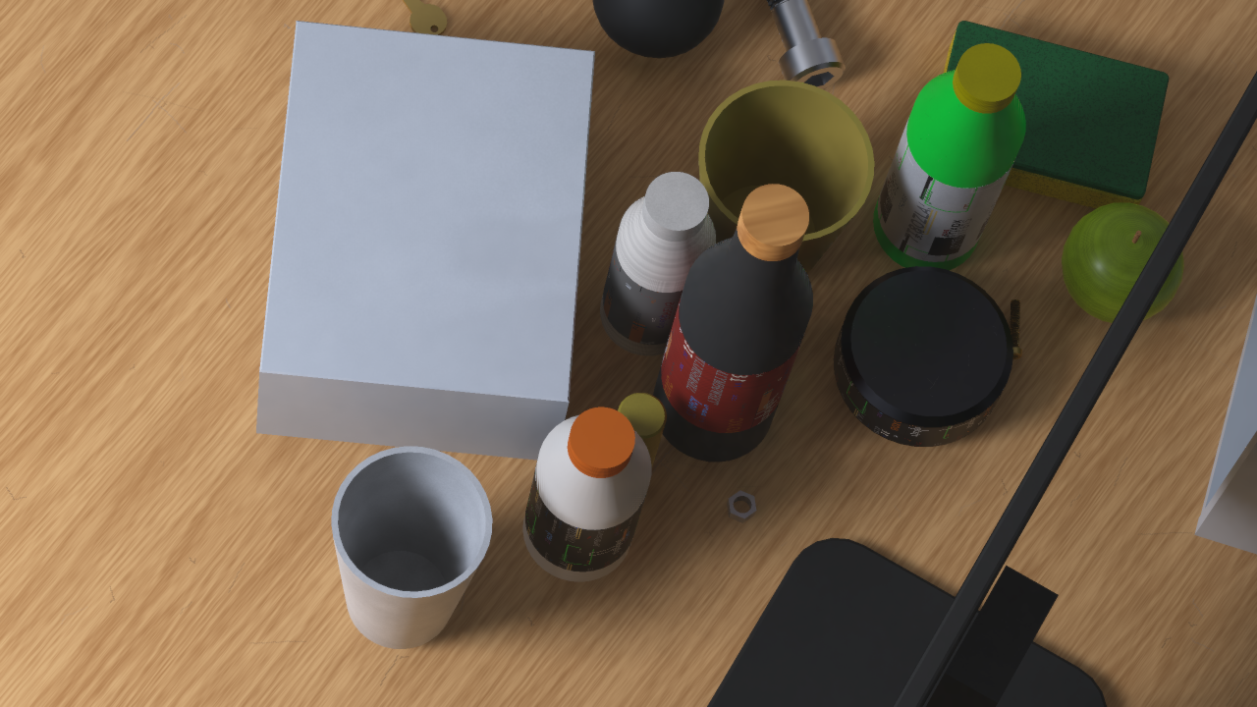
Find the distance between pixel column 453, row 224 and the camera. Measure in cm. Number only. 201
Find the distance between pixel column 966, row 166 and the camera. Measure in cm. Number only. 200
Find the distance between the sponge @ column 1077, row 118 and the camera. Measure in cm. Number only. 212
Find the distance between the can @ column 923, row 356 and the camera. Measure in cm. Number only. 206
